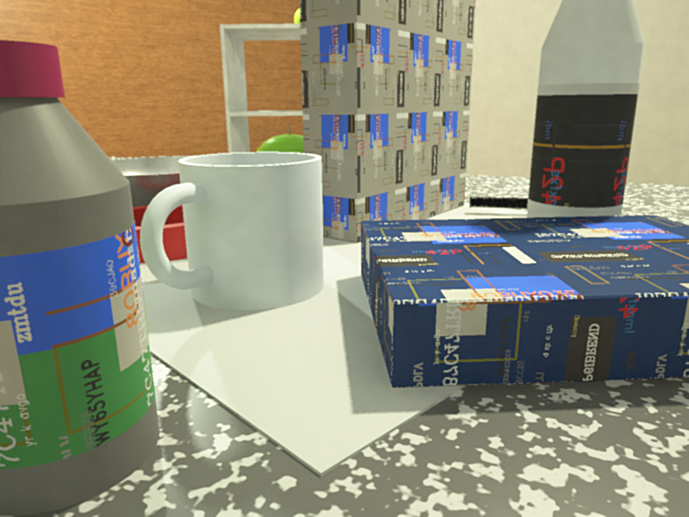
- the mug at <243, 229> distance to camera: 27.1 cm
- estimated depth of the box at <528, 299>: 19.7 cm
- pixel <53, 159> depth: 13.3 cm
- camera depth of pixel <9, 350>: 13.2 cm
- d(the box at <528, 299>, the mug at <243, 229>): 14.3 cm
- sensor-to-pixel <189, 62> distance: 368.4 cm
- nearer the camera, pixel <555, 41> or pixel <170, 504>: pixel <170, 504>
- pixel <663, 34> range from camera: 256.8 cm
